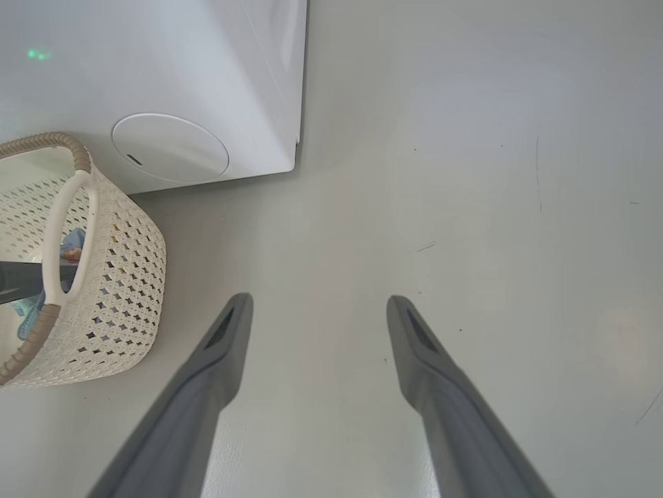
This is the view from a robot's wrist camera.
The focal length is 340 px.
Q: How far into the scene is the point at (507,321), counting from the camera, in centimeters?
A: around 27.9 cm
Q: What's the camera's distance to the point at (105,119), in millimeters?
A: around 268 mm
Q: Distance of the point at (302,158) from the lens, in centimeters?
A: around 37.5 cm
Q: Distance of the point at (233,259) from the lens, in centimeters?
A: around 35.0 cm
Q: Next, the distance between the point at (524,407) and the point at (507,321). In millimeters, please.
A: around 63 mm
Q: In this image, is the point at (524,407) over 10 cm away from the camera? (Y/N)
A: Y
